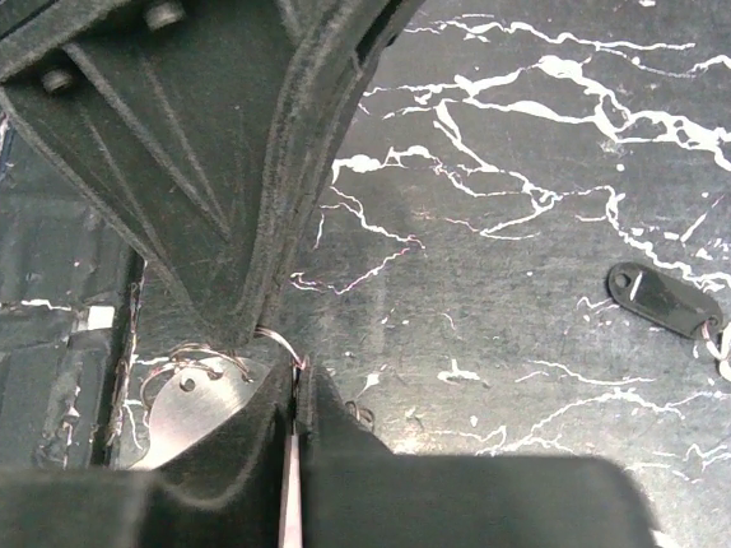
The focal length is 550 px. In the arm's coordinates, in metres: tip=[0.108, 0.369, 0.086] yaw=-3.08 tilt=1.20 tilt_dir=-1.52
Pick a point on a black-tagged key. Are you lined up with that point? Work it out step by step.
Black-tagged key: pixel (648, 293)
Spot straight below the gripper: (301, 414)
Offset right in the image ~ 0.146 m
Offset up in the image ~ 0.047 m
Image right, in the arm's axes = (cos(yaw), sin(yaw)) = (cos(-3.08), sin(-3.08)) = (-0.998, -0.062)
Image up, in the arm's axes = (-sin(yaw), cos(yaw)) = (0.062, -0.998)
Move = offset right * image right + offset up * image up = 0.146 * (-0.998, -0.062) + 0.047 * (0.062, -0.998) = (-0.143, -0.056) m
Target = tip + move = (0.108, 0.369) + (-0.143, -0.056) = (-0.035, 0.313) m
Distance to move = sqrt((-0.143)**2 + (-0.056)**2) = 0.154 m
Lined up (within 0.02 m)? 0.154 >= 0.02, so no
